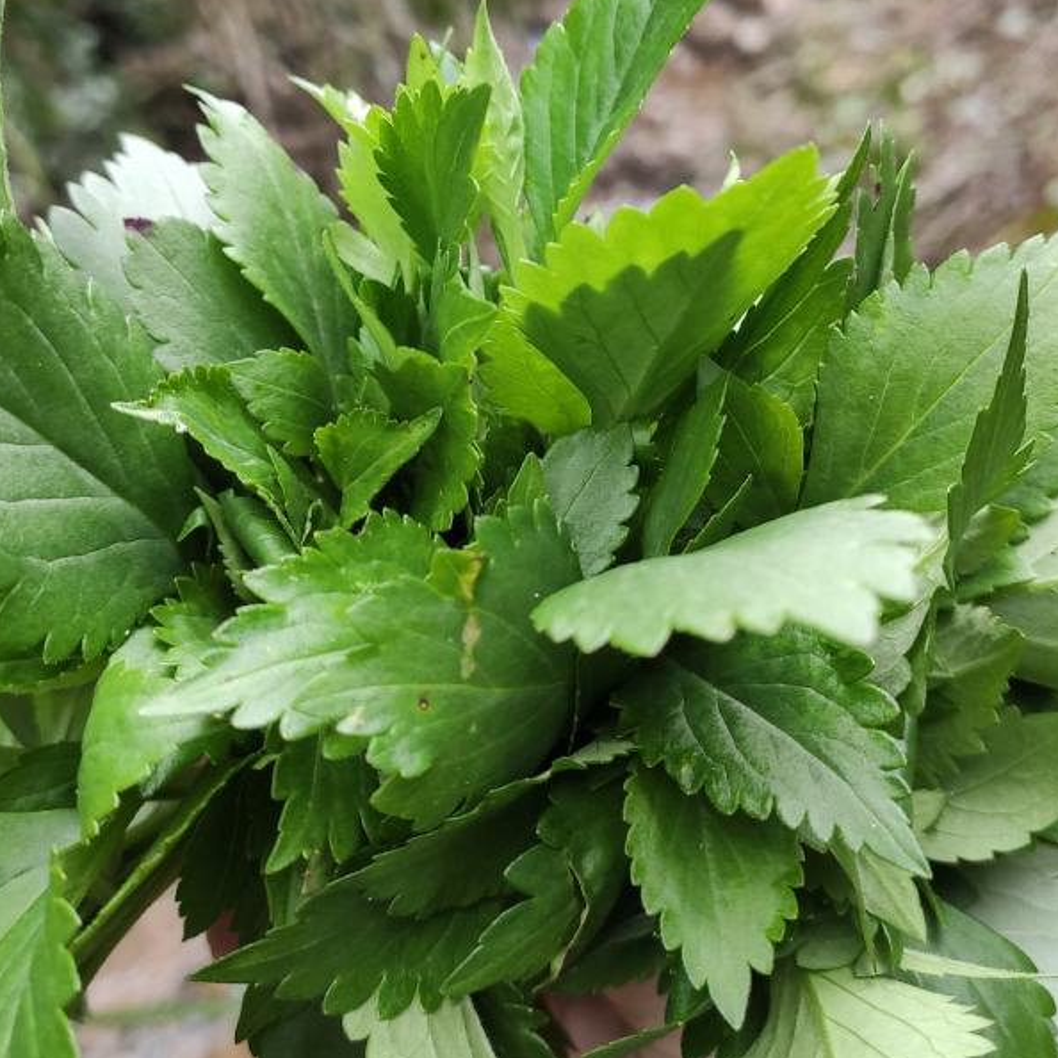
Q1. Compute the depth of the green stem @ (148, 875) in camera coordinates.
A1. 0.228 m

